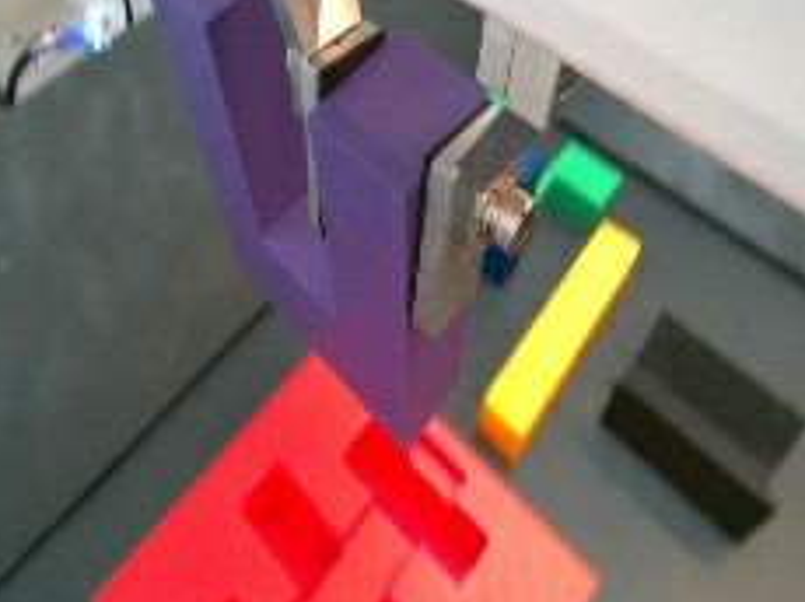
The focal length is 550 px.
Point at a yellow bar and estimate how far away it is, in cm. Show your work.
Position in the image: (516, 404)
Opposite edges: (491, 443), (622, 231)
Span in pixels = sqrt((622 - 491)**2 + (443 - 231)**2) = 249 px
True span ~ 20.1 cm
Distance from the camera = focal length * true span / span in pixels = 550 * 20.1 / 249 = 44.4 cm
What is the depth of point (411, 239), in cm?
12.9
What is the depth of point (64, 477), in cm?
42.5
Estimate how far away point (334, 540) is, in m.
0.372
